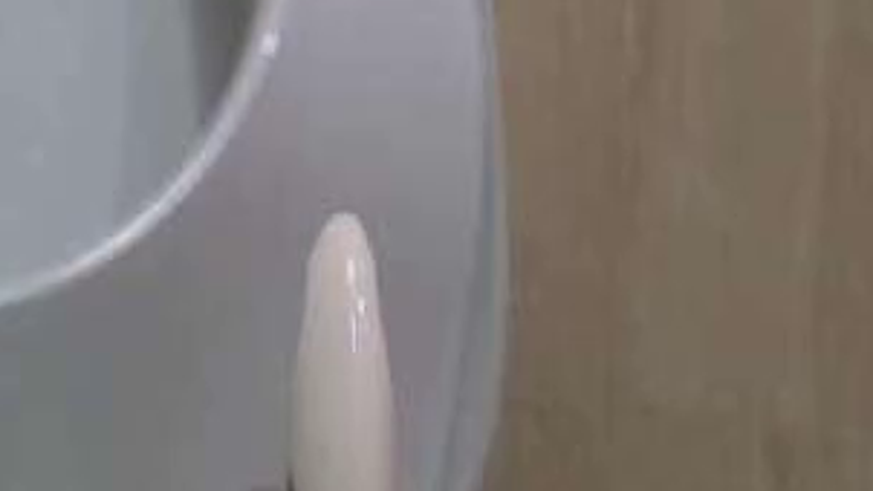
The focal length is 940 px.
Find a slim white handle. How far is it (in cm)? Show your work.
Position in the image: (339, 379)
Edge pixels: (293, 467), (391, 467)
Size in the image = 391 - 293 = 98 px
Physical size ≈ 1.9 cm
Depth = focal length · physical size / size in the image = 940 · 1.9 / 98 = 18.2 cm
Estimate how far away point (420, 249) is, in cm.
29.8
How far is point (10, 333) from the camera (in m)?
0.216
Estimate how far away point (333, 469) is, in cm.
17.6
